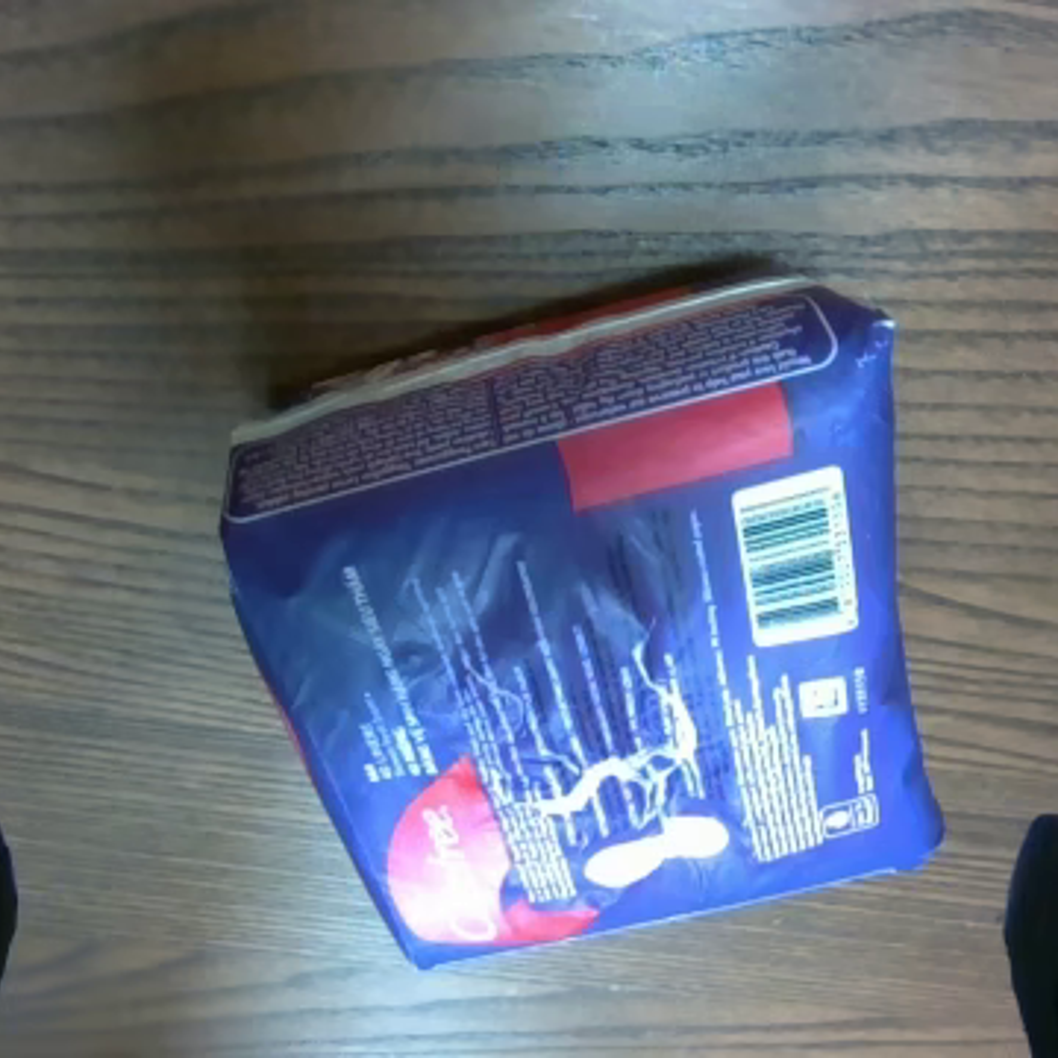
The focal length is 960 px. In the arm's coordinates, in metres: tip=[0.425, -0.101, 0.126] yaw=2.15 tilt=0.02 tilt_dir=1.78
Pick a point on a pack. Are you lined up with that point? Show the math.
Pack: pixel (556, 524)
Where the gripper would land: (476, 535)
Offset right in the picture ≈ 0.013 m
Offset up in the picture ≈ 0.002 m
Picture right, in the arm's axes = (cos(yaw), sin(yaw)) = (cos(2.15), sin(2.15)) = (-0.547, 0.837)
Picture up, in the arm's axes = (-sin(yaw), cos(yaw)) = (-0.837, -0.547)
Move = offset right * picture right + offset up * picture up = 0.013 * (-0.547, 0.837) + 0.002 * (-0.837, -0.547) = (-0.009, 0.010) m
Goal = tip + move = (0.425, -0.101) + (-0.009, 0.010) = (0.416, -0.091) m
Length of the move = sqrt((-0.009)^2 + 0.010^2) = 0.013 m
Lined up (within 0.02 m)? 0.013 < 0.02, so yes
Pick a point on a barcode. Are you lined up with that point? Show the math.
Barcode: pixel (792, 512)
Where the gripper would land: (476, 535)
Offset right in the picture ≈ 0.053 m
Offset up in the picture ≈ 0.004 m
Picture right, in the arm's axes = (cos(yaw), sin(yaw)) = (cos(2.15), sin(2.15)) = (-0.547, 0.837)
Picture up, in the arm's axes = (-sin(yaw), cos(yaw)) = (-0.837, -0.547)
Move = offset right * picture right + offset up * picture up = 0.053 * (-0.547, 0.837) + 0.004 * (-0.837, -0.547) = (-0.032, 0.042) m
Goal = tip + move = (0.425, -0.101) + (-0.032, 0.042) = (0.393, -0.059) m
Length of the move = sqrt((-0.032)^2 + 0.042^2) = 0.053 m
Lined up (within 0.02 m)? 0.053 >= 0.02, so no
